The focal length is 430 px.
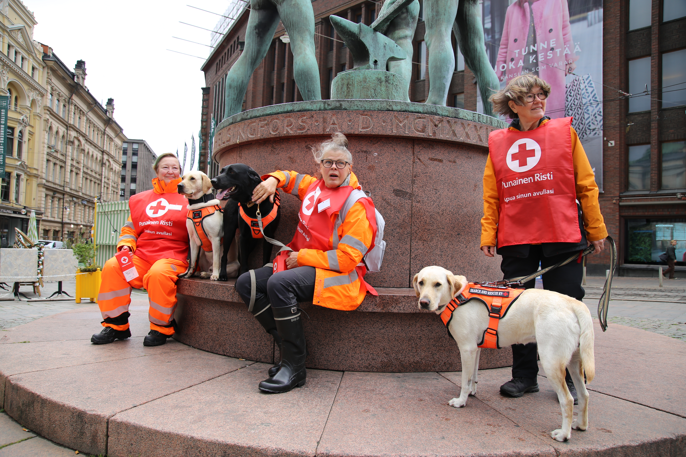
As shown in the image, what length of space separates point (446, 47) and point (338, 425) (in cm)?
421

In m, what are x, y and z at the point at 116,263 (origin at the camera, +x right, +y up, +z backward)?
(-2.11, -0.33, -3.99)

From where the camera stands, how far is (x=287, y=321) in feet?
9.43

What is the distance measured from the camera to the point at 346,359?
324 centimetres

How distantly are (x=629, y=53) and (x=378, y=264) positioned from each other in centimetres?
2515

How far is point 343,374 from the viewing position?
3180 mm

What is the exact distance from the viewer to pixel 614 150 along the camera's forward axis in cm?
2181

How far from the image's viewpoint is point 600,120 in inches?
859

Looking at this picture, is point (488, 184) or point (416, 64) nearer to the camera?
point (488, 184)

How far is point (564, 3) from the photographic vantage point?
22.4 metres

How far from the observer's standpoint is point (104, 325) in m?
4.09

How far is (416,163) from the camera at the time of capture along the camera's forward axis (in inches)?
147

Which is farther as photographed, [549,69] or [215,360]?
[549,69]

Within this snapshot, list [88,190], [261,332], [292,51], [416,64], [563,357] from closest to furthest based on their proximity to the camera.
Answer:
[563,357]
[261,332]
[292,51]
[416,64]
[88,190]

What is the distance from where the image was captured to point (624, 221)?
22.1 meters

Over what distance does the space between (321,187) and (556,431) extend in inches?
84.1

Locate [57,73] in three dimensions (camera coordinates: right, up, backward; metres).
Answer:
(-34.12, 18.56, -51.38)

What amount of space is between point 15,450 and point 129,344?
5.27 feet

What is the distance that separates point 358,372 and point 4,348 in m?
2.93

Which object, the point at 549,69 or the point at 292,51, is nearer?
the point at 292,51

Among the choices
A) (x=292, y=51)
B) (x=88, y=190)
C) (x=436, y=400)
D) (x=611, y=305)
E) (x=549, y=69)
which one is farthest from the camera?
(x=88, y=190)

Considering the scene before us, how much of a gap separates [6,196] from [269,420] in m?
50.9

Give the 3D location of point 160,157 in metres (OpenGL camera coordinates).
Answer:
(-1.90, 0.74, -4.46)
